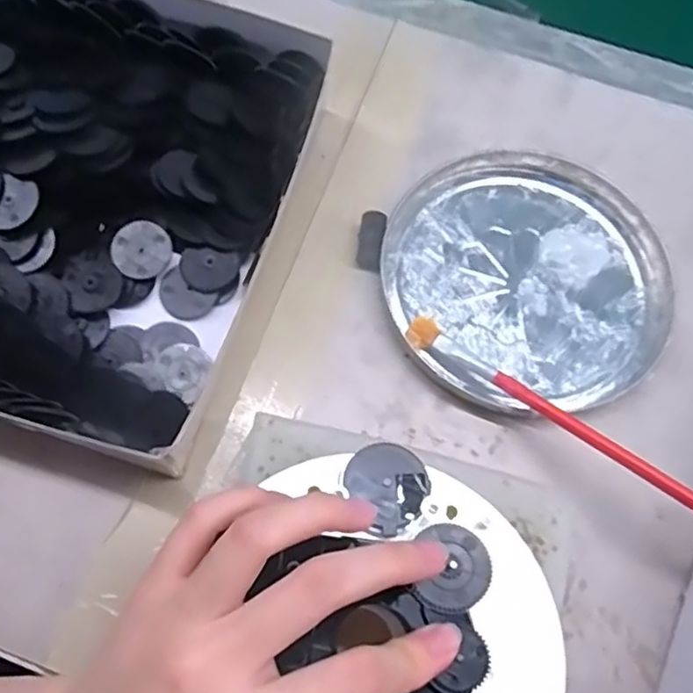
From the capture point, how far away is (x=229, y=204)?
0.956 ft

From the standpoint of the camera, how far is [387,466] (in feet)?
0.727

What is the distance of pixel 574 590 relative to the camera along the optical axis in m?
0.262

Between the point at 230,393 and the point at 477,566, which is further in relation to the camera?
the point at 230,393

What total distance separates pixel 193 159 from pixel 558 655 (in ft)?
0.805

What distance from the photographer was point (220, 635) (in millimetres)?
160

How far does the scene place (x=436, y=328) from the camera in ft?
0.958

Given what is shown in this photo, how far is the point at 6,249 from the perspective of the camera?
26.7 cm

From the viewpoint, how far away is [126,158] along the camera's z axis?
0.932ft

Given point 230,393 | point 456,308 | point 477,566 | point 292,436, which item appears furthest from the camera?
point 456,308

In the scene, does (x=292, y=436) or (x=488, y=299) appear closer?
(x=292, y=436)

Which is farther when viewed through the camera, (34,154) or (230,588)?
(34,154)

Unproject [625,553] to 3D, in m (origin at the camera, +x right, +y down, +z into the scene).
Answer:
(0.113, 0.086, 0.272)

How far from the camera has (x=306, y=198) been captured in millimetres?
317

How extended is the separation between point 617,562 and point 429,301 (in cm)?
13.5

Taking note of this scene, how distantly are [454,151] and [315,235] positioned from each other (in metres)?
0.086

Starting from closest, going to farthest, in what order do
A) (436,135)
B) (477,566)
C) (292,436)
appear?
1. (477,566)
2. (292,436)
3. (436,135)

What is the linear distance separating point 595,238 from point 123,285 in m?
0.222

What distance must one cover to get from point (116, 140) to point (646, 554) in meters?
0.285

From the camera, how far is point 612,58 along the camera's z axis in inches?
15.06

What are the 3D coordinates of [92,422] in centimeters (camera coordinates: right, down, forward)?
(-10.2, 3.0, 24.5)

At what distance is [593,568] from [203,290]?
0.660ft

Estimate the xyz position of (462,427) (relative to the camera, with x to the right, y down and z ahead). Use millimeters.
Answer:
(49, 36, 283)
